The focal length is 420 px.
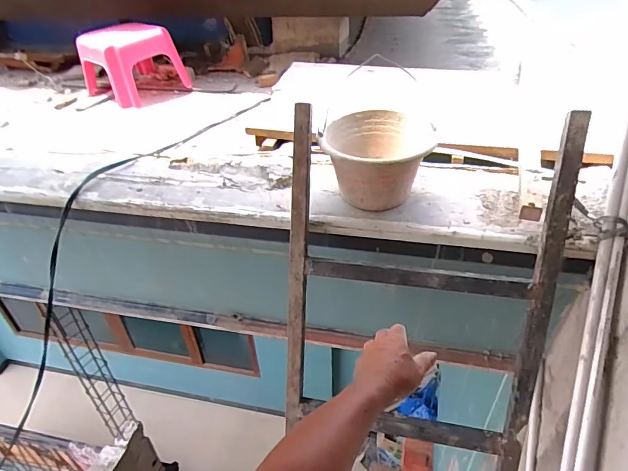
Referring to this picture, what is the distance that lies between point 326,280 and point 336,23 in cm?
124.5

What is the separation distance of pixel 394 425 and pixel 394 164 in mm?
584

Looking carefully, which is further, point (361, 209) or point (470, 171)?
point (470, 171)

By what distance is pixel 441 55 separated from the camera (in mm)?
2050

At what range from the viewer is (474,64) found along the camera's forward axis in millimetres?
1900

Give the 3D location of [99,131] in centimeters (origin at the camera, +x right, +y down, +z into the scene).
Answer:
(-76.1, -36.8, 146.1)

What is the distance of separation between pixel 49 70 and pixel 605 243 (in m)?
2.447

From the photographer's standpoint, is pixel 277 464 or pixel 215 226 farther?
pixel 215 226

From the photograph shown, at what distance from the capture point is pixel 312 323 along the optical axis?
1294mm

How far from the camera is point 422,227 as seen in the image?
0.891m

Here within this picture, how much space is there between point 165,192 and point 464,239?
726mm

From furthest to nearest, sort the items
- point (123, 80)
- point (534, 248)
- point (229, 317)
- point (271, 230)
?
point (123, 80) → point (229, 317) → point (271, 230) → point (534, 248)

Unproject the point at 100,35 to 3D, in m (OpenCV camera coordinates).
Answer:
(-0.845, -0.792, 1.624)

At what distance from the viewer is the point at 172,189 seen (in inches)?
41.70

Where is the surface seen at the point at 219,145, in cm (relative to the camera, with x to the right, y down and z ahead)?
(-28.5, -27.1, 124.0)

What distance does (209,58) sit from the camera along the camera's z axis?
2083 mm

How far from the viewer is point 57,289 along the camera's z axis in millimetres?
1503

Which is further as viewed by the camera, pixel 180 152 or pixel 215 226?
pixel 180 152

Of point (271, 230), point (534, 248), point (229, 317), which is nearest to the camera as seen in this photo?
point (534, 248)

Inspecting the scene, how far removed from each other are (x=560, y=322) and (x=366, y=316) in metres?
0.524

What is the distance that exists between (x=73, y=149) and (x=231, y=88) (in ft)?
2.144

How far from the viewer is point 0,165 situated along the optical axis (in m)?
1.212

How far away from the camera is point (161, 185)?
1075 mm
